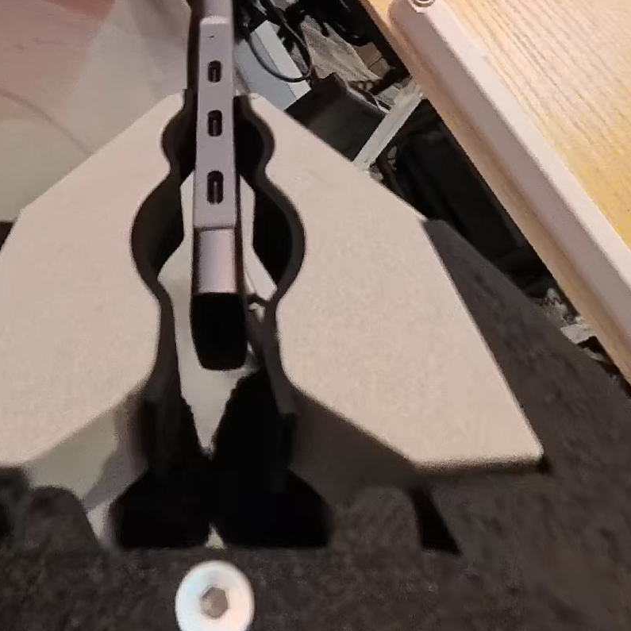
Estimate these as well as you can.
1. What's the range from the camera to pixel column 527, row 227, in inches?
12 in.
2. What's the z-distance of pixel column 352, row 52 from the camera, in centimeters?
434 cm.
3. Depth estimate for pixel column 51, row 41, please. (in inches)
10 in.
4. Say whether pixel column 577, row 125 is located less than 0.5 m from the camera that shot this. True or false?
True.
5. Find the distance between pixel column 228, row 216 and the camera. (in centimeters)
10 cm.
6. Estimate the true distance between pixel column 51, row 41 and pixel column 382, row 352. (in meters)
0.25 m.
